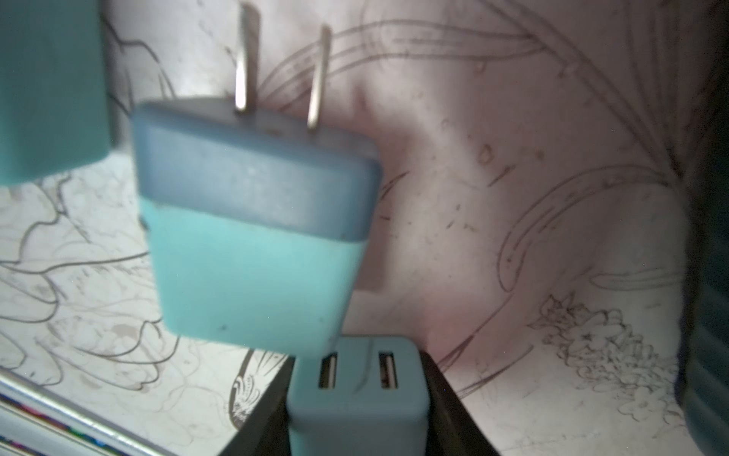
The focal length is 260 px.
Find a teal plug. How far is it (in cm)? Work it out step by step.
Location: (356, 395)
Endpoints: (287, 395), (429, 395)
Size in pixels = 429 - 287 = 142 px
Actual size ~ 4.0 cm
Depth = focal length * actual size / size in pixels = 260 * 4.0 / 142 = 7.3 cm
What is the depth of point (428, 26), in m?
0.055
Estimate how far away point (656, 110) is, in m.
0.061
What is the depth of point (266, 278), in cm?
4.7
